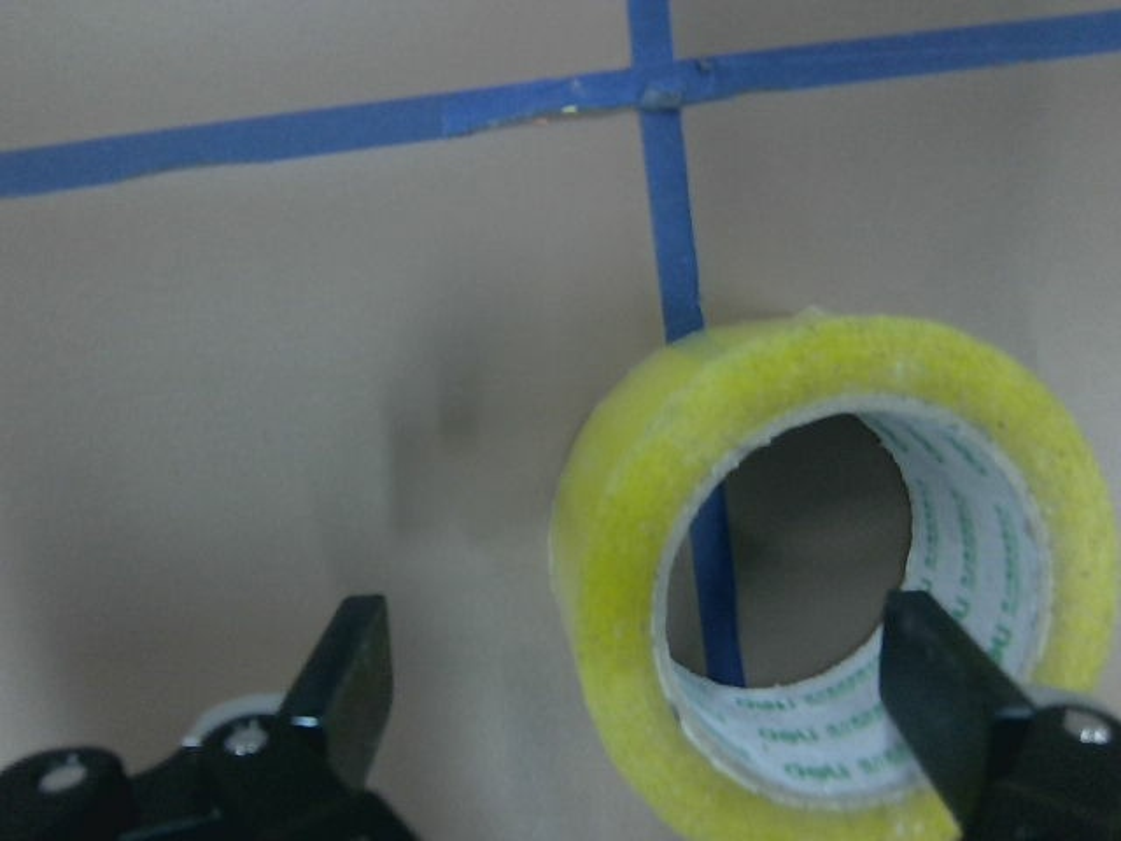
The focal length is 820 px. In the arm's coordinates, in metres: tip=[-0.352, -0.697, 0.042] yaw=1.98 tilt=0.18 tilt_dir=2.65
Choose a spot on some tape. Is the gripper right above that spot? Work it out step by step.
Tape: pixel (1013, 538)
Going straight down, the gripper lands at: (633, 616)
Error right in the picture ≈ 0.079 m
Error up in the picture ≈ 0.012 m
Picture right, in the arm's axes = (cos(yaw), sin(yaw)) = (cos(1.98), sin(1.98)) = (-0.398, 0.917)
Picture up, in the arm's axes = (-sin(yaw), cos(yaw)) = (-0.917, -0.398)
Move = error right × picture right + error up × picture up = 0.079 × (-0.398, 0.917) + 0.012 × (-0.917, -0.398) = (-0.042, 0.068) m
Target = tip + move = (-0.352, -0.697) + (-0.042, 0.068) = (-0.394, -0.629) m
Length of the move = √((-0.042)² + 0.068²) = 0.080 m
Lined up (within 0.02 m)? 0.080 ≥ 0.02, so no
